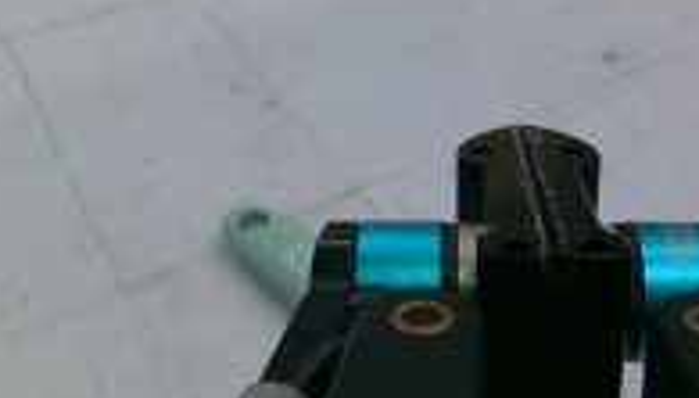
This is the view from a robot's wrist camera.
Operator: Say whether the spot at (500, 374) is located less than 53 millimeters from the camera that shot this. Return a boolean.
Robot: false
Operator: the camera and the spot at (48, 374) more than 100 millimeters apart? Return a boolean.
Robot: true
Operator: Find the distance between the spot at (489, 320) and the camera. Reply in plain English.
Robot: The distance from the camera to the spot at (489, 320) is 78 millimeters.
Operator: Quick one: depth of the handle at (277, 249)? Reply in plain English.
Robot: The range from the camera to the handle at (277, 249) is 193 millimeters.
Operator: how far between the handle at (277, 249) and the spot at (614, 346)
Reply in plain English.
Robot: The straight-line distance between the handle at (277, 249) and the spot at (614, 346) is 124 millimeters.
